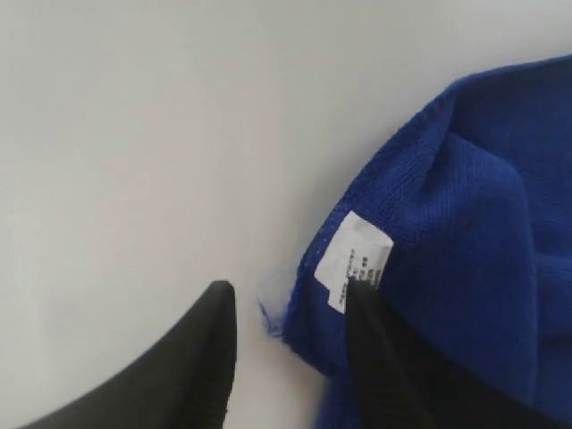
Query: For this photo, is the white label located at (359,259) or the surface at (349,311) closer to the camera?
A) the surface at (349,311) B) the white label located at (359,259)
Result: A
